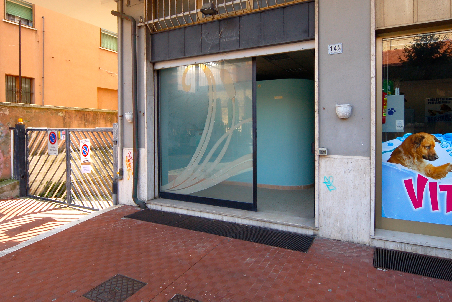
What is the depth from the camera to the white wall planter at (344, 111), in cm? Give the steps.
Opposite edges: (336, 111), (351, 111)
Physical size parallel to the image plane ~ 20.1 cm
Size in the image = 351 - 336 = 15 px
Focal length ~ 270 px
Distance = focal length * physical size / size in the image = 270 * 20.1 / 15 = 361.8 cm
